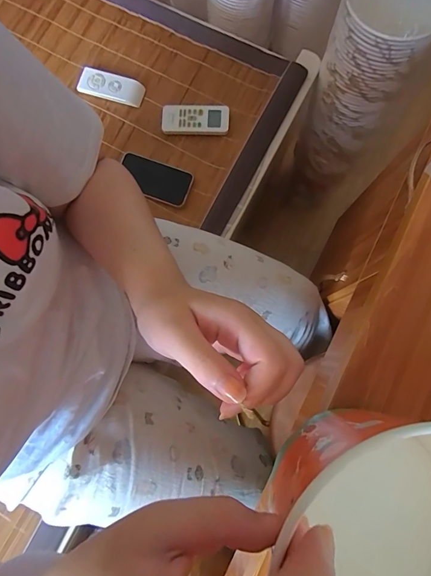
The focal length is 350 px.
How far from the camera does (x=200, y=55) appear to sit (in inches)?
28.53

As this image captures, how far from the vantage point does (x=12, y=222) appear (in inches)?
10.13

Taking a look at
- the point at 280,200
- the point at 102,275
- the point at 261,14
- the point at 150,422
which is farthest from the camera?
the point at 280,200

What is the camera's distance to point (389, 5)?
0.564 m

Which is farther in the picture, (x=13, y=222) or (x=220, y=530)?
(x=13, y=222)

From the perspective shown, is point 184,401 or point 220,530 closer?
point 220,530

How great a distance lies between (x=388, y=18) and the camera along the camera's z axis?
55.1 cm

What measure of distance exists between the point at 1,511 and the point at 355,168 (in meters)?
1.002

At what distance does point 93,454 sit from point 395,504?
0.344m

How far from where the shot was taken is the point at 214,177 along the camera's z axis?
68.3 centimetres

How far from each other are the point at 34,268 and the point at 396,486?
0.342m

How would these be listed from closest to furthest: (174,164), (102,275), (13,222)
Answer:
1. (13,222)
2. (102,275)
3. (174,164)

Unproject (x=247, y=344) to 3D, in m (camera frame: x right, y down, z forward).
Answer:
(0.019, 0.034, 0.213)

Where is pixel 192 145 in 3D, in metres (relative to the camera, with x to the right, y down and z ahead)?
(-0.045, -0.281, 0.696)

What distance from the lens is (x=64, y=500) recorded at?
449 millimetres

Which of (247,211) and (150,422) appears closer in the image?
(150,422)

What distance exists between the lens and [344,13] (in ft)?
1.861

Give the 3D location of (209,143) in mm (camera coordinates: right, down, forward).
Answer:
(-12, -285, 695)

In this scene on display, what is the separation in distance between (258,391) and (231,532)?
0.224 feet

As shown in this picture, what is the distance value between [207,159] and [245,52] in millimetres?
248

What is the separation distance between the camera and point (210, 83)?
71.8 cm

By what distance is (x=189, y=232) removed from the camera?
56.6cm

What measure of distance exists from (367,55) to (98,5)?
1.891 ft
